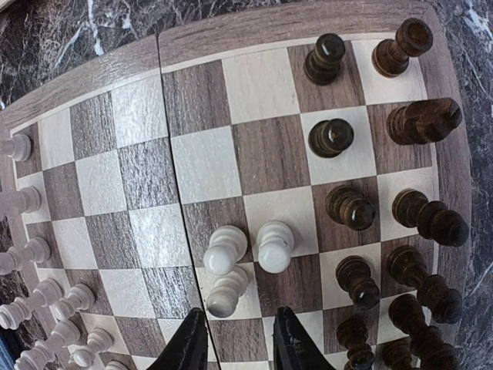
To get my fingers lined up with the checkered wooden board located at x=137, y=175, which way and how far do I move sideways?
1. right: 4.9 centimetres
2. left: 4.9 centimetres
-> 2. left: 4.9 centimetres
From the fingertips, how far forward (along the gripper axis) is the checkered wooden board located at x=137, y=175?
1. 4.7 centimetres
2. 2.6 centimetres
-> 1. 4.7 centimetres
